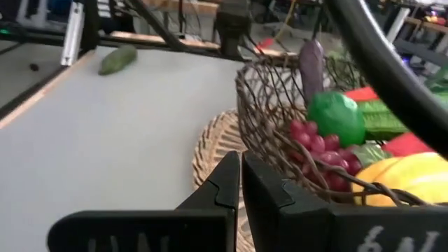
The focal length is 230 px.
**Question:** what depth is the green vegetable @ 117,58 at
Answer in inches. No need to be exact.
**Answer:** ~19 in.

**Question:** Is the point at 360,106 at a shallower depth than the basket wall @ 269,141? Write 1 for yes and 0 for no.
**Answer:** 0

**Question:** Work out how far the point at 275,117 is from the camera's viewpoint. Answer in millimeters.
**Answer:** ~377 mm.

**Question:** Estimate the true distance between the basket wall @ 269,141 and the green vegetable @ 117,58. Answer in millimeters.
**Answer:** ~429 mm.

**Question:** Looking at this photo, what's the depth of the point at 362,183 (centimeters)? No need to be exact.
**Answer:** ~15 cm.

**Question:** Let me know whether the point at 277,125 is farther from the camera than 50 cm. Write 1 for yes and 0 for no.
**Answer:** 0

